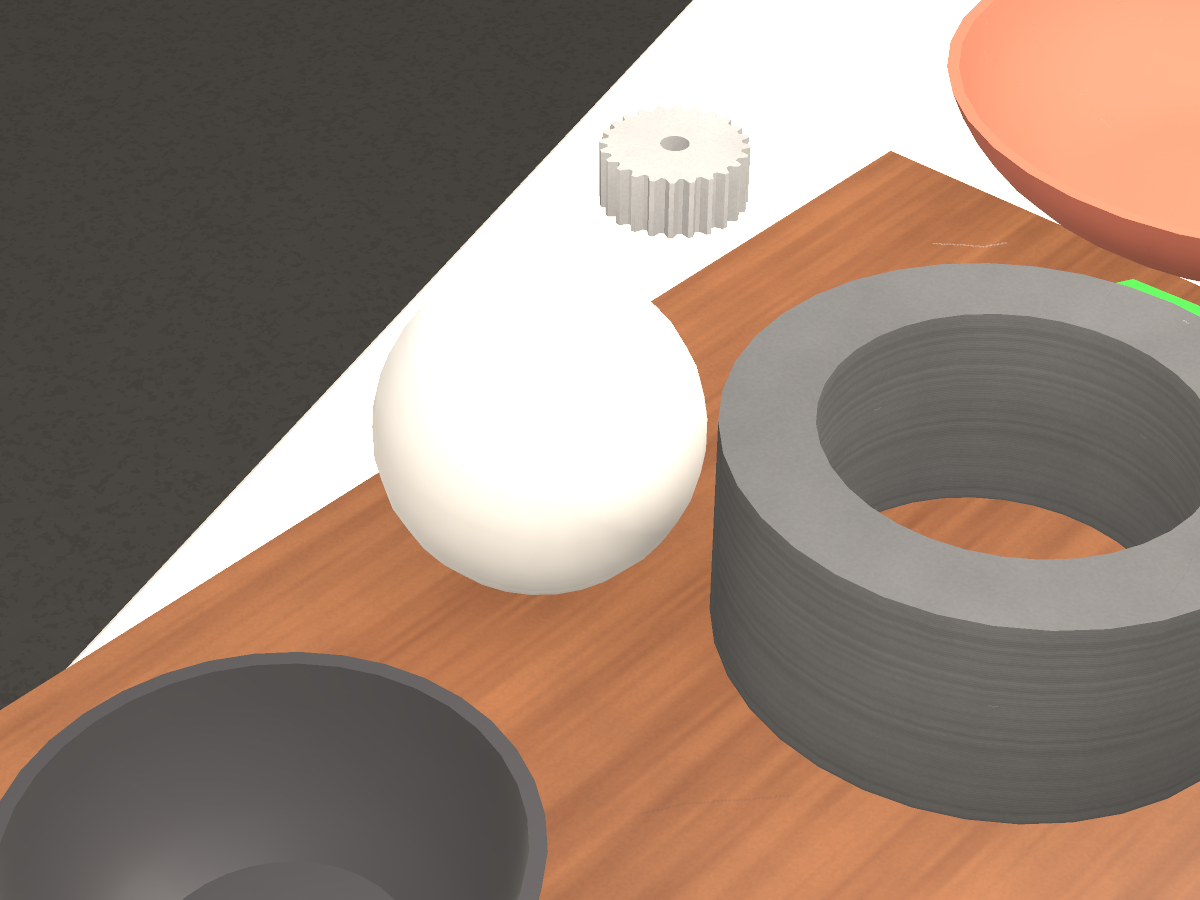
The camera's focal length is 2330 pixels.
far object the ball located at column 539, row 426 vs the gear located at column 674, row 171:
The gear
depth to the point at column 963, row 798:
42.4 cm
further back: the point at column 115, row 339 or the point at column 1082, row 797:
The point at column 115, row 339
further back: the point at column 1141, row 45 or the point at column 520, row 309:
The point at column 1141, row 45
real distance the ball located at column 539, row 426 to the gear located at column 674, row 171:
16.1 cm
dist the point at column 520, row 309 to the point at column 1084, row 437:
12.5 cm
